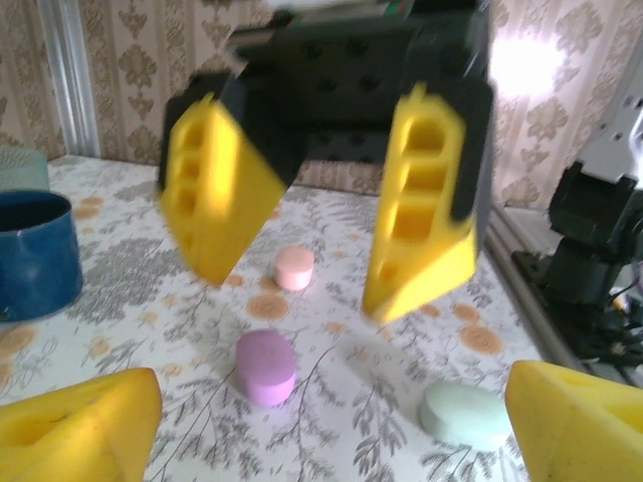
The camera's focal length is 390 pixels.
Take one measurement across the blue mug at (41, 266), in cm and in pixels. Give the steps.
True size ≈ 11.1 cm
Edge pixels: (41, 191), (41, 316)
Size in the image = 316 - 191 = 125 px
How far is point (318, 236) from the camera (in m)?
0.520
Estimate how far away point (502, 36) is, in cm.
60.3
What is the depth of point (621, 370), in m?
0.352
